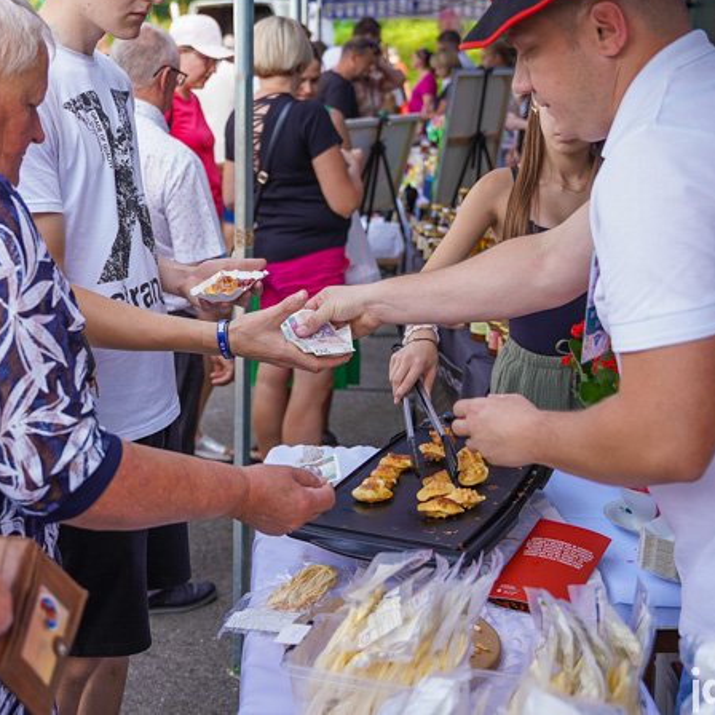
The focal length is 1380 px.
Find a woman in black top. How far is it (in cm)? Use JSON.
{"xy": [292, 217], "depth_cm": 429.1}
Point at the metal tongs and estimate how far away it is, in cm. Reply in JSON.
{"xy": [409, 428], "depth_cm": 239.2}
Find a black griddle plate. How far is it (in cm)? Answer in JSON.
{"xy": [410, 522], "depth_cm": 217.9}
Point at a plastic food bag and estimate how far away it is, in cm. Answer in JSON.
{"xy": [284, 612], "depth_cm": 196.8}
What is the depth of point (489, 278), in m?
2.355
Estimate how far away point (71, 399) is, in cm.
171.4
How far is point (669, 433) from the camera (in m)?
1.644
